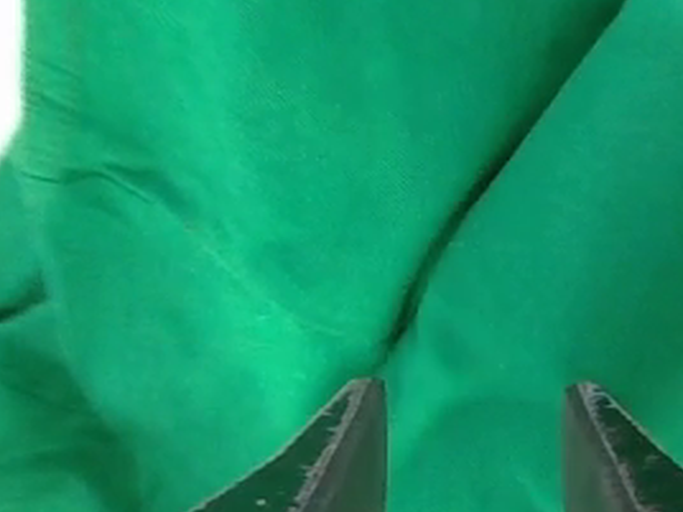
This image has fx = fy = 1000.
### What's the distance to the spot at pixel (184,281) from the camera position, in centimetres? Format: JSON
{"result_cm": 22.3}

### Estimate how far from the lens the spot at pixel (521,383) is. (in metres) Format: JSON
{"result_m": 0.181}

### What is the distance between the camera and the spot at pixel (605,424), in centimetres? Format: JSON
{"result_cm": 11.7}

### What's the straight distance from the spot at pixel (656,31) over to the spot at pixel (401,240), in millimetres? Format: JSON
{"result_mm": 67}

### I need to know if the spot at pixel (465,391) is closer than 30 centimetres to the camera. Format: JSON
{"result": true}

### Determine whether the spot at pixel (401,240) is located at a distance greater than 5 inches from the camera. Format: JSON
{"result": true}

